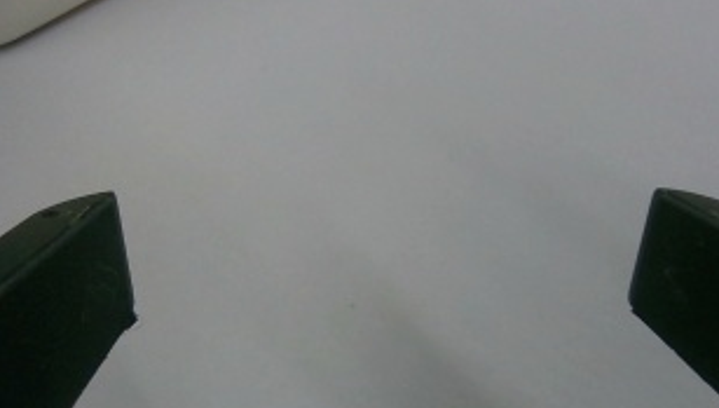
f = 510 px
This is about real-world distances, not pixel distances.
How much is the distance from the spot at (x=144, y=167) to the spot at (x=326, y=214)?
Answer:
3.5 inches
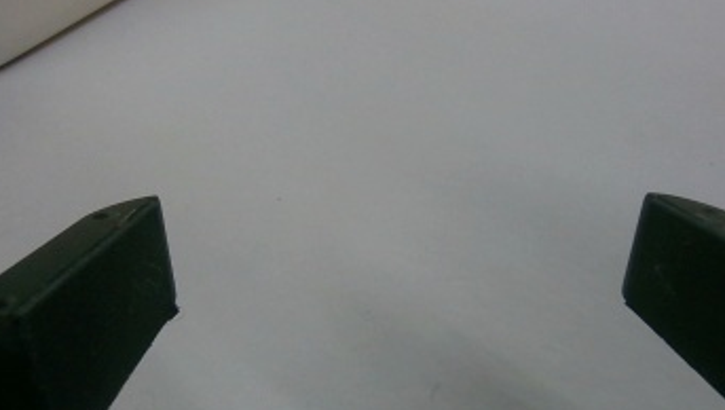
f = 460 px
How much is the distance from the spot at (x=100, y=341) to the bin at (x=13, y=20)?
Answer:
13.2 inches
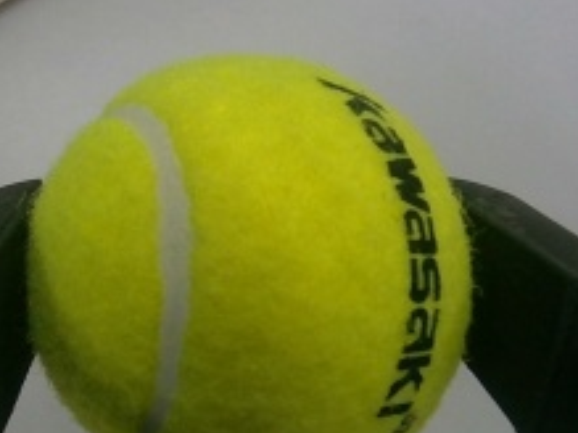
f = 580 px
How much is the distance from the spot at (x=529, y=257) to the spot at (x=122, y=344)?
Answer:
2.2 inches
